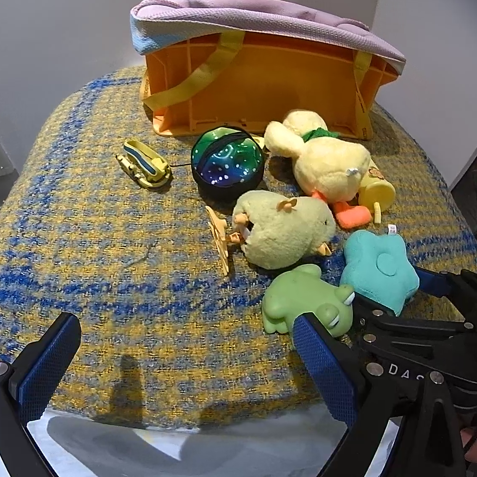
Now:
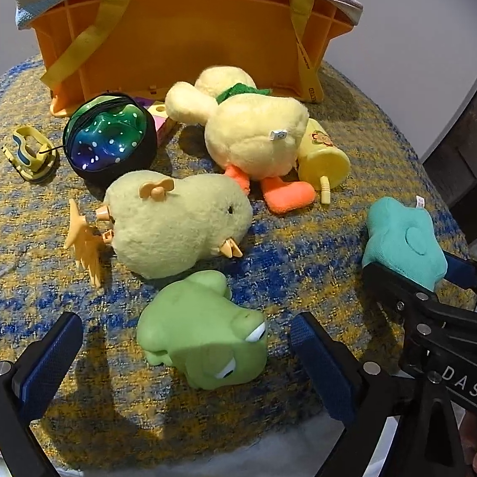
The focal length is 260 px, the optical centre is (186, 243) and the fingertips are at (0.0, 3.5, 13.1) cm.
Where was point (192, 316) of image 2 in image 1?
[309, 290]
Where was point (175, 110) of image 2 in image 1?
[275, 145]
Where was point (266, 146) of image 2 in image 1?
[343, 179]
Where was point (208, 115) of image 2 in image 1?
[300, 152]
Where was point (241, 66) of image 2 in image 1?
[316, 110]
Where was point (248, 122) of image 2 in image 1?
[332, 161]
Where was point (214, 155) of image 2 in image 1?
[302, 183]
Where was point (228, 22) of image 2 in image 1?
[306, 72]
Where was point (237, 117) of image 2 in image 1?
[324, 157]
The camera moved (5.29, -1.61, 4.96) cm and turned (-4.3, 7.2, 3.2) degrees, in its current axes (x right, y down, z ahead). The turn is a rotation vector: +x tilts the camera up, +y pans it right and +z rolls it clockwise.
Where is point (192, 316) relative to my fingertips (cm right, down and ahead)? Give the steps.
Same point in image 1: (309, 290)
Lens distortion: too large to triangulate
Depth ≈ 9.9 cm
Right of the camera = (x - centre x) * depth / focal length = (192 - 186) * 9.9 / 260 = 0.2 cm
Down from the camera = (y - centre y) * depth / focal length = (316 - 243) * 9.9 / 260 = 2.8 cm
From the fingertips = (right, down, depth) - fingertips = (0.2, 2.8, 9.9) - (0.0, 3.5, 13.1) = (0.2, -0.7, -3.2) cm
Is that point where the fingertips would close? maybe
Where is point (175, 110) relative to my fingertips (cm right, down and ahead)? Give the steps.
Same point in image 1: (275, 145)
Lens distortion: too large to triangulate
Depth ≈ 15.9 cm
Right of the camera ≈ -0.8 cm
Down from the camera ≈ -9.0 cm
From the fingertips = (right, down, depth) - fingertips = (-0.8, -9.0, 15.9) - (0.0, 3.5, 13.1) = (-0.8, -12.5, 2.8) cm
Is that point where the fingertips would close? no
